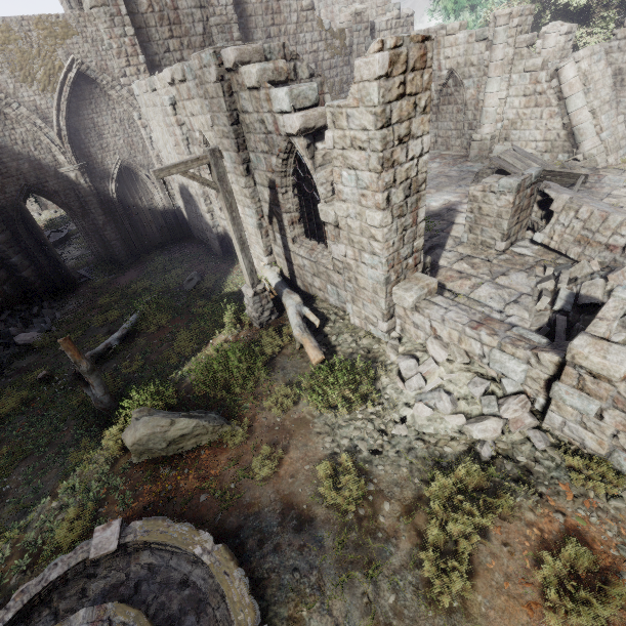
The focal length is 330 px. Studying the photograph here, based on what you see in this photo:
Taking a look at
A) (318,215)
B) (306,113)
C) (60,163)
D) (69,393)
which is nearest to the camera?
(306,113)

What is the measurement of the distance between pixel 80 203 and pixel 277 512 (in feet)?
54.9

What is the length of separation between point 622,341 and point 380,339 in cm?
443

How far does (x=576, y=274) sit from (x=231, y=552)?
30.5 feet

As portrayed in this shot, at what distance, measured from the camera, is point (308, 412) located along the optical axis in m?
6.73

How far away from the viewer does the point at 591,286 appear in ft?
23.4

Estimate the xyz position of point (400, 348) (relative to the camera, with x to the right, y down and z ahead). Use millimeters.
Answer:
(1973, 813, 7415)

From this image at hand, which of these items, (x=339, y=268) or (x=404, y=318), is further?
(x=339, y=268)

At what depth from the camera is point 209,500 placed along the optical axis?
5656 mm

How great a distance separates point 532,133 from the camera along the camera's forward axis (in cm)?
1587

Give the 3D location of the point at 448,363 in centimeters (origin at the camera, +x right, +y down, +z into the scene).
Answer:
(265, 99, 642)

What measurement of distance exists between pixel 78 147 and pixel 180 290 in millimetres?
8497

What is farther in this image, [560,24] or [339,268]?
[560,24]

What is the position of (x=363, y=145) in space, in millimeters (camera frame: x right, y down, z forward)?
(873, -2898, 5686)

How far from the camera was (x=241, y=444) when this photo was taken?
6.46 metres

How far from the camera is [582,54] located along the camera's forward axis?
1308 centimetres

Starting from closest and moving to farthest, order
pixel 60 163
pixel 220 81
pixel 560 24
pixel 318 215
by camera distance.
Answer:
pixel 220 81
pixel 318 215
pixel 60 163
pixel 560 24

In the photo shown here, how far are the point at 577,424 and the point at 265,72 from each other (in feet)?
30.2

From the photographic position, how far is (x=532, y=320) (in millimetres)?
7424

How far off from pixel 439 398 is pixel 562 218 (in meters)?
6.77

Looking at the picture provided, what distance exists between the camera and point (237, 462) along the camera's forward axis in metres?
6.14

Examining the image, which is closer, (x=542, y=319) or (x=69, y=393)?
(x=542, y=319)

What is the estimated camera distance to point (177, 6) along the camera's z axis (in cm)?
1503
